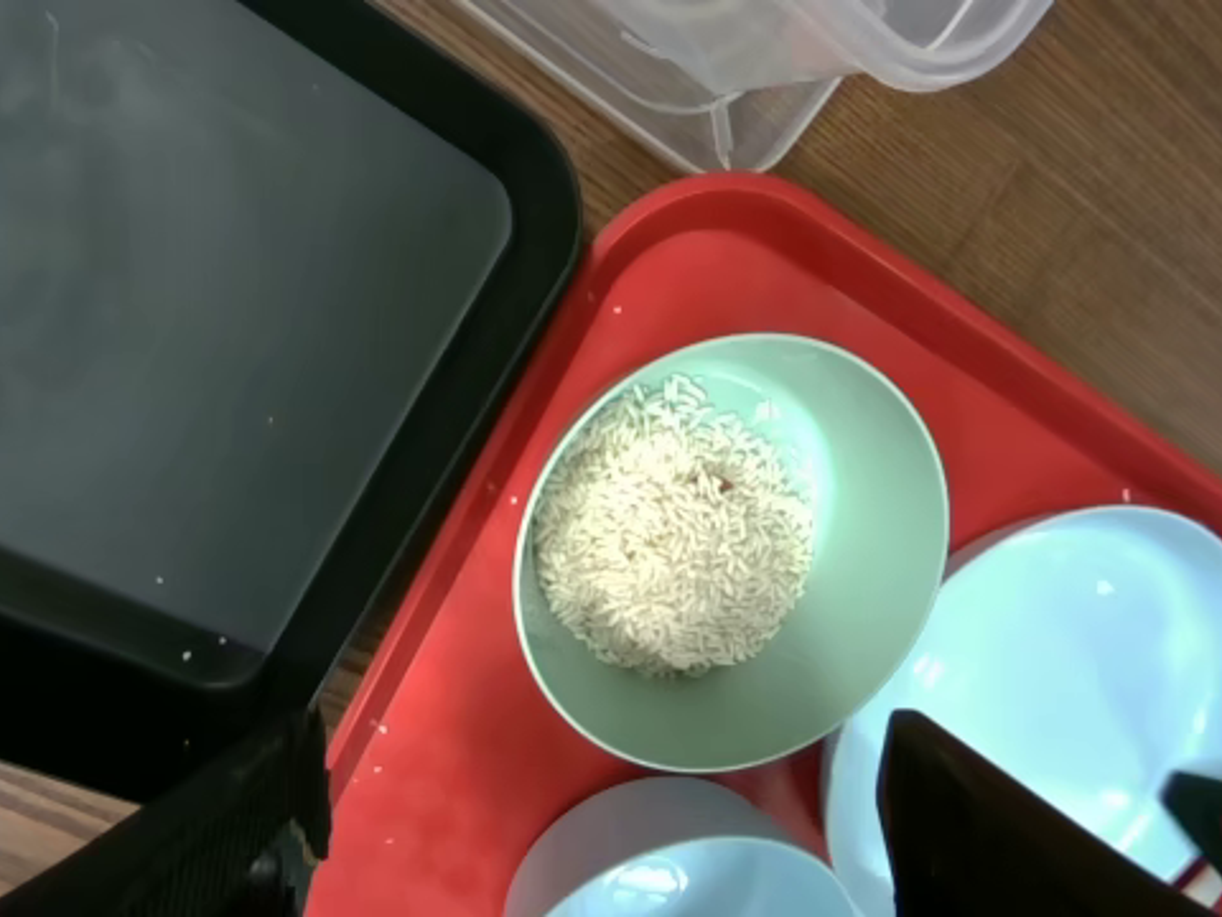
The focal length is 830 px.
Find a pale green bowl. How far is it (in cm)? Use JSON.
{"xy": [734, 551], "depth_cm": 24.5}
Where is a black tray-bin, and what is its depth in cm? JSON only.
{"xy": [128, 304], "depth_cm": 20.2}
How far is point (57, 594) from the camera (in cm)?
21.6
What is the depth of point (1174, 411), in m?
0.295
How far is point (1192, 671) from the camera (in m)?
0.320
